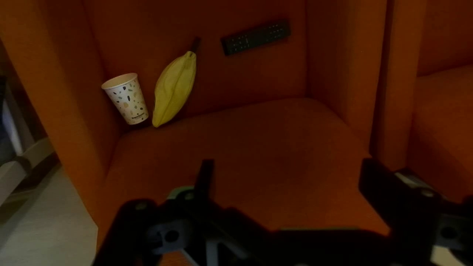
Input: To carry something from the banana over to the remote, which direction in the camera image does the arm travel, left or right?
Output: Right
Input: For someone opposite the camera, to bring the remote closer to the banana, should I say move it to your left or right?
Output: Right
